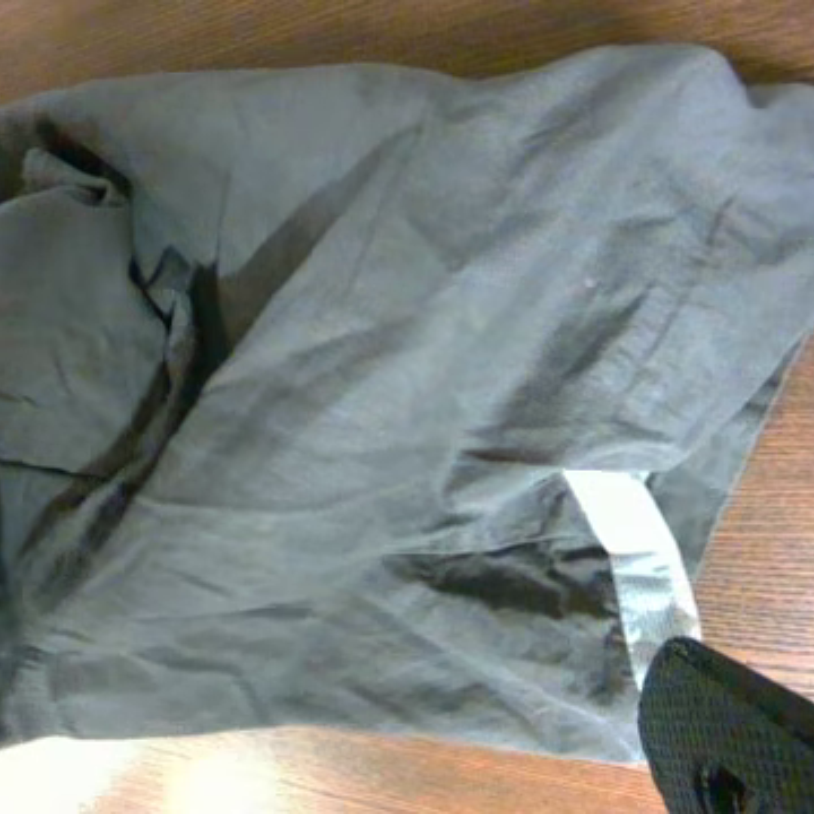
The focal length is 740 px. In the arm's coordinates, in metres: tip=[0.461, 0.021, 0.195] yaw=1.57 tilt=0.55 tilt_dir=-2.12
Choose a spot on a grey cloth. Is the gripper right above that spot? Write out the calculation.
Grey cloth: pixel (546, 306)
Spot straight below the gripper: (537, 450)
Offset right in the image ≈ 0.002 m
Offset up in the image ≈ 0.045 m
Image right, in the arm's axes = (cos(yaw), sin(yaw)) = (cos(1.57), sin(1.57)) = (0.001, 1.000)
Image up, in the arm's axes = (-sin(yaw), cos(yaw)) = (-1.000, 0.001)
Move = offset right × image right + offset up × image up = 0.002 × (0.001, 1.000) + 0.045 × (-1.000, 0.001) = (-0.045, 0.002) m
Goal = tip + move = (0.461, 0.021) + (-0.045, 0.002) = (0.416, 0.023) m
Length of the move = √((-0.045)² + 0.002²) = 0.045 m
Lined up (within 0.02 m)? 0.045 ≥ 0.02, so no
